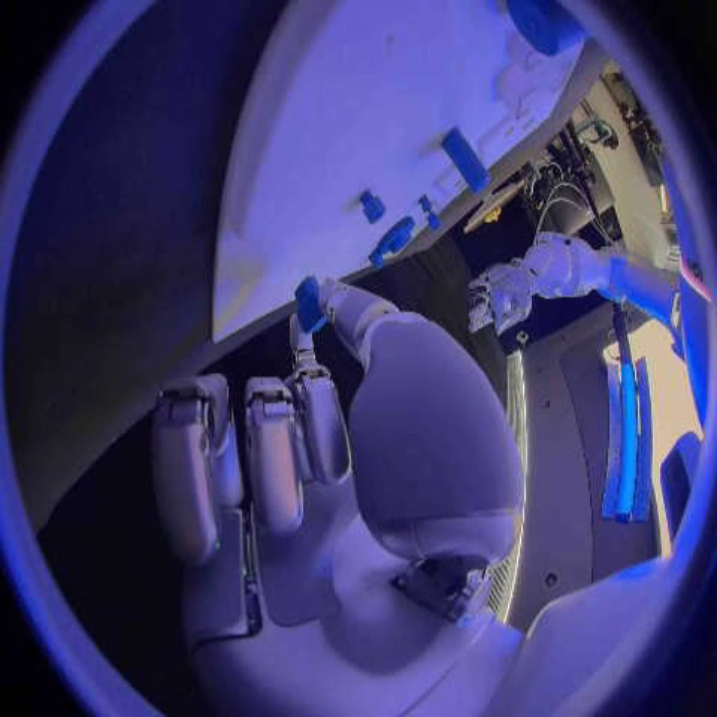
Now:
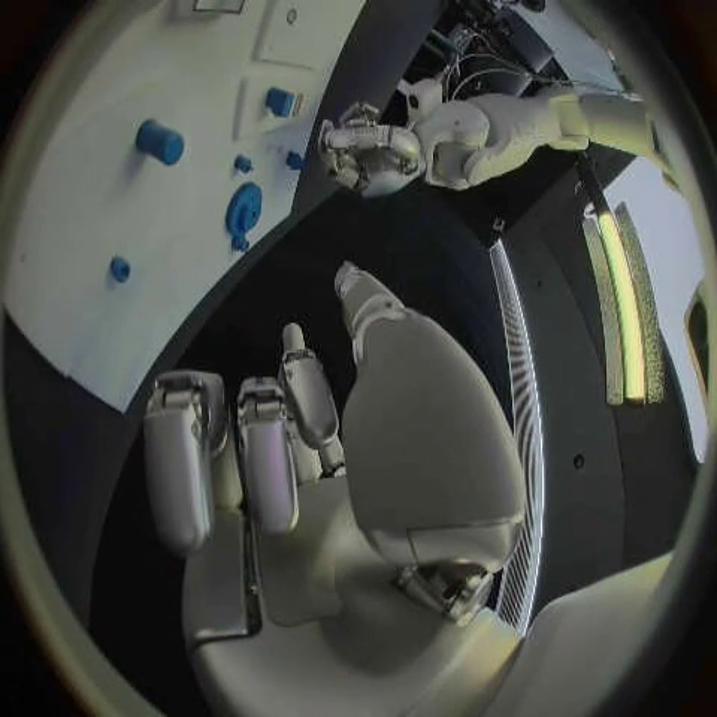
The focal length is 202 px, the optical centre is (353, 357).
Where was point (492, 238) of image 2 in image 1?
[512, 347]
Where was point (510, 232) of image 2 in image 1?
[531, 347]
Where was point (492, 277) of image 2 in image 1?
[505, 383]
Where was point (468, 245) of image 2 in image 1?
[492, 346]
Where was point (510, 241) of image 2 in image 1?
[529, 356]
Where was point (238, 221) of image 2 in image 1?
[391, 242]
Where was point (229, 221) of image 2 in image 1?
[387, 237]
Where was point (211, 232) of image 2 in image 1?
[375, 235]
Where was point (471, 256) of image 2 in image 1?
[492, 357]
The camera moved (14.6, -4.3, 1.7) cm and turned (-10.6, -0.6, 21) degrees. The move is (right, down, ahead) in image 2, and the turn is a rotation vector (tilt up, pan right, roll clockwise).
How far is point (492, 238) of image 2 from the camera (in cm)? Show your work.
Same point in image 1: (512, 347)
Lens distortion: too large to triangulate
Depth ≈ 204.1 cm
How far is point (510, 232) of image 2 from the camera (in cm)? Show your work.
Same point in image 1: (531, 347)
Lens distortion: too large to triangulate
Depth ≈ 180.5 cm
